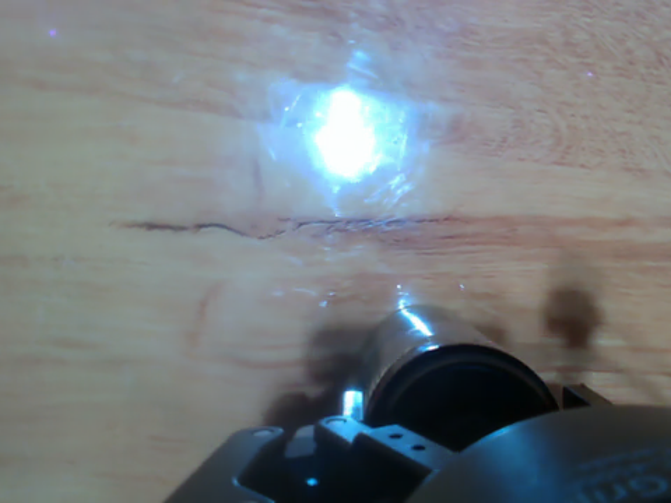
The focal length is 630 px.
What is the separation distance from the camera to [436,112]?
30.9cm

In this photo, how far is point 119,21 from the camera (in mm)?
308

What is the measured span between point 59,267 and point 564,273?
248 millimetres

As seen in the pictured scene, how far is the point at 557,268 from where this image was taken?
31.2 cm

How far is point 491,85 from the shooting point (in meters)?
0.308

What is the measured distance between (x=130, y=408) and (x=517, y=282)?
0.201 meters

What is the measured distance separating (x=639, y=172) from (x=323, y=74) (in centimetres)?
16.3

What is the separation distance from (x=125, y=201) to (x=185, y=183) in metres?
0.030

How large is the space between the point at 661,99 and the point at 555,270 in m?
0.098

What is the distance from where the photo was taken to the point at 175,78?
0.309 m

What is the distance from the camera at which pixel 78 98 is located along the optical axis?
309 mm

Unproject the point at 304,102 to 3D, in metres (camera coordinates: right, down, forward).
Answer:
(-0.015, -0.073, 0.309)

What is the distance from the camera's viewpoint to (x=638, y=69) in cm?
30.8

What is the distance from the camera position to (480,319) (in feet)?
1.026

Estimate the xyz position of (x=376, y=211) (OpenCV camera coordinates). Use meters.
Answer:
(0.020, -0.020, 0.311)

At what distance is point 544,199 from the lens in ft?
1.019

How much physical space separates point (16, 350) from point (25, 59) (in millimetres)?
140

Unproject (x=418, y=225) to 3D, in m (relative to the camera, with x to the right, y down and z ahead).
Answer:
(0.041, -0.013, 0.311)
